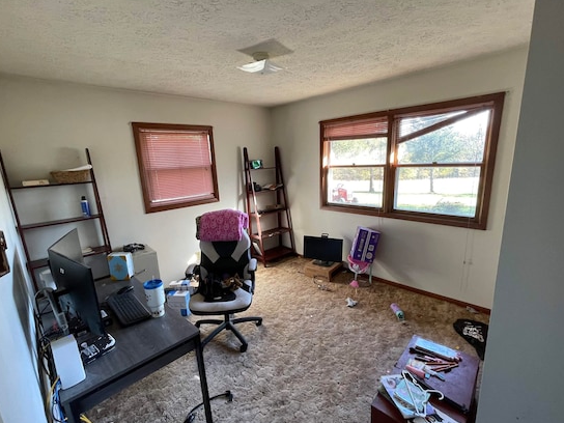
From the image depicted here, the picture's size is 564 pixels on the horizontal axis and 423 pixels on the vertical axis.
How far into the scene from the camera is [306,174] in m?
4.08

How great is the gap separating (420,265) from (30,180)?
159 inches

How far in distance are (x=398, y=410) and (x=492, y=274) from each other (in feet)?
6.62

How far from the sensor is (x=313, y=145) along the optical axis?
390 cm

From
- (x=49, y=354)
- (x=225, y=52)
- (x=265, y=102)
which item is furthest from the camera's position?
(x=265, y=102)

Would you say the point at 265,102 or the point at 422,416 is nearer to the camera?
the point at 422,416

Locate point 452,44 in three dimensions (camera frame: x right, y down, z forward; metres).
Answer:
(1.33, -1.31, 2.16)

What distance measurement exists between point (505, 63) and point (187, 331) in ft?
10.6

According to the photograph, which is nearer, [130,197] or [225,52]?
[225,52]

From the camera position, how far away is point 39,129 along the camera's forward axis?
7.92 ft

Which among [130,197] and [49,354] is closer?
[49,354]

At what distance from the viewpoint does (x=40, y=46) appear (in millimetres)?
1780

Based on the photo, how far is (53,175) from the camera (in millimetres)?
2416

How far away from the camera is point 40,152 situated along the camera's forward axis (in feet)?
7.98

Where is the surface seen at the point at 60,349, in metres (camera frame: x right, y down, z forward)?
(-0.88, 0.55, 1.02)

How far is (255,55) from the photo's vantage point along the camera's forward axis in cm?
212

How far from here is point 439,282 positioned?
3.01m

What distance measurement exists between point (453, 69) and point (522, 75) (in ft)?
1.75

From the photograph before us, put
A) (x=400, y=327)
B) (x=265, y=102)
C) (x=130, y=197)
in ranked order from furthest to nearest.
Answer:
1. (x=265, y=102)
2. (x=130, y=197)
3. (x=400, y=327)

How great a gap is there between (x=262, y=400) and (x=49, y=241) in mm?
2465

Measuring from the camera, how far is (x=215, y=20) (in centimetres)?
160

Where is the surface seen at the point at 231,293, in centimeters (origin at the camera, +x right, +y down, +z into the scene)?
(-46, 75, 237)

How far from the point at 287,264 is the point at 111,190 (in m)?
2.56
